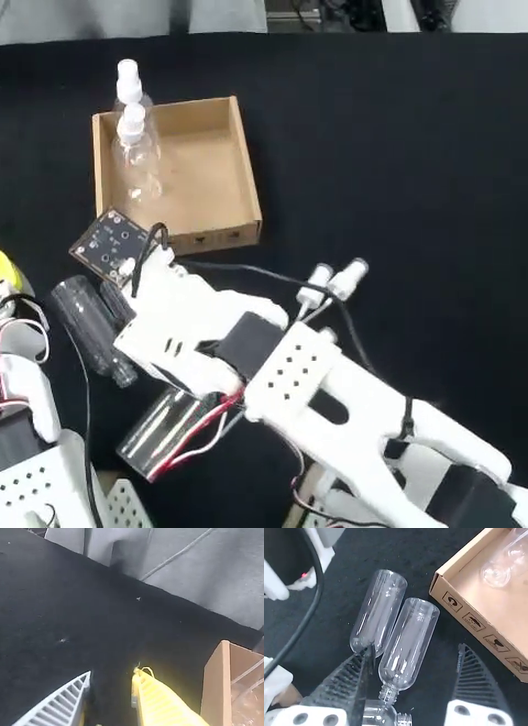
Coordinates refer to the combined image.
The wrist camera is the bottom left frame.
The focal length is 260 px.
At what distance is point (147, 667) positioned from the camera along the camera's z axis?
321 millimetres

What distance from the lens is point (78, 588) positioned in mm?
420

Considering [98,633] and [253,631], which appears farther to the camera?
[253,631]

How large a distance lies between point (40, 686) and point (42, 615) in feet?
0.39

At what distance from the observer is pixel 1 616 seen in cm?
31.9

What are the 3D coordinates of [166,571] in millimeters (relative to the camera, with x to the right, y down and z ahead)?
(61, -99, 468)

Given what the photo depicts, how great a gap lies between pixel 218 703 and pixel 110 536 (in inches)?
13.61

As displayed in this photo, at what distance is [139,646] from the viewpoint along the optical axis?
0.35 metres

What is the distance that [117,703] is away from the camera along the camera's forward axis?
0.27 metres

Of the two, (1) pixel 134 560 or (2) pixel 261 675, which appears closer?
(2) pixel 261 675

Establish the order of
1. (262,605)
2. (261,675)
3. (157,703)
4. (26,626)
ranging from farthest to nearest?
1. (262,605)
2. (26,626)
3. (261,675)
4. (157,703)

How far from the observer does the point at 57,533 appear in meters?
0.50

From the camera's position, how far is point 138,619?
398 millimetres

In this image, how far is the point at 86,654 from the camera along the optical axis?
1.014 feet

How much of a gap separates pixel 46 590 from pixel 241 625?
13.47 inches

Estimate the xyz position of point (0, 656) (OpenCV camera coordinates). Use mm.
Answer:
(-141, 32, 271)

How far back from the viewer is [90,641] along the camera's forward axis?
0.33 metres

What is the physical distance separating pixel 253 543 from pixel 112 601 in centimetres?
22.9

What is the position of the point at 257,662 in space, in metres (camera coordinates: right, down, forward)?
(0.129, 0.036, 0.272)

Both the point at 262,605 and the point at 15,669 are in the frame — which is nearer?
the point at 15,669

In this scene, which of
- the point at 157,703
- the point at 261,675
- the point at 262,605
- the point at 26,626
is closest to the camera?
the point at 157,703

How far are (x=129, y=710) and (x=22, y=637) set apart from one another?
0.15 m

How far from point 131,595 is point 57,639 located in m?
0.18
